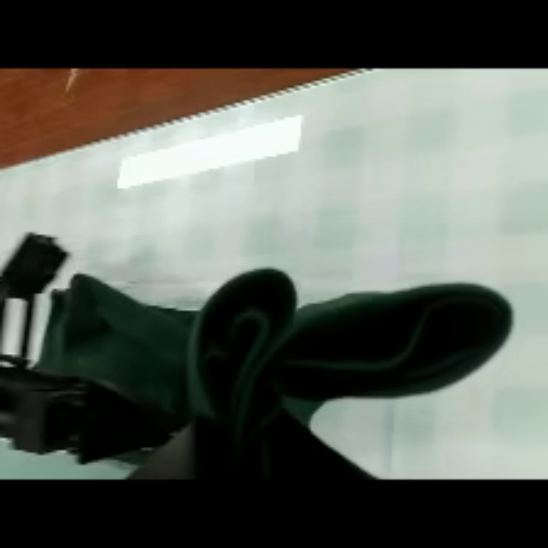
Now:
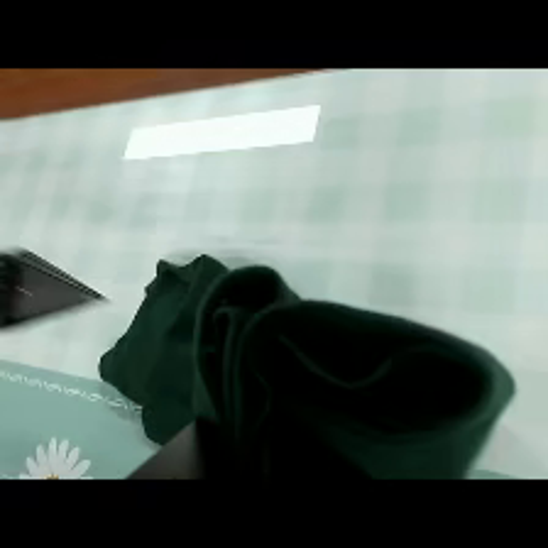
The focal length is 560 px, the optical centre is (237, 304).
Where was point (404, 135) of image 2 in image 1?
[326, 164]
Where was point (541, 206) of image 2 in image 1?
[457, 225]
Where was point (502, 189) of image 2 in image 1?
[419, 211]
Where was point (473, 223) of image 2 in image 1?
[395, 248]
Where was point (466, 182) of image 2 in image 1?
[385, 206]
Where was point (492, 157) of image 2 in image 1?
[408, 179]
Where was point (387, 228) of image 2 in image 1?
[316, 260]
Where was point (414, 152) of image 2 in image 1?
[336, 181]
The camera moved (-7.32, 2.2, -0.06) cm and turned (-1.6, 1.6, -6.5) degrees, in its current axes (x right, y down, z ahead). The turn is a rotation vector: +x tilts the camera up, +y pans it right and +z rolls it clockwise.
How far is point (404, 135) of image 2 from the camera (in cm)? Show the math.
Same point in image 1: (326, 164)
Lens distortion: small
Without the rotation = (326, 164) rotated by (1.6, -1.6, 6.5) degrees = (327, 158)
Shift in x = 327 - 404 = -77 px
Pixels from centre = 327 - 237 = 90 px
Depth = (focal length × move right - pixels from centre × move ahead) / shift = (560 × (-7.32) - 90 × (-0.06)) / (-77) = (-4099.2 - (-5.4)) / (-77) = -4093.8 / (-77) = 53.2 cm
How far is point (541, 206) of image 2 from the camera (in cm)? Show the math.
Same point in image 1: (457, 225)
Lens distortion: small
Without the rotation = (457, 225) rotated by (1.6, -1.6, 6.5) degrees = (448, 234)
Shift in x = 448 - 541 = -93 px
Pixels from centre = 448 - 237 = 211 px
Depth = (focal length × move right - pixels from centre × move ahead) / shift = (560 × (-7.32) - 211 × (-0.06)) / (-93) = (-4099.2 - (-12.66)) / (-93) = -4086.54 / (-93) = 43.9 cm
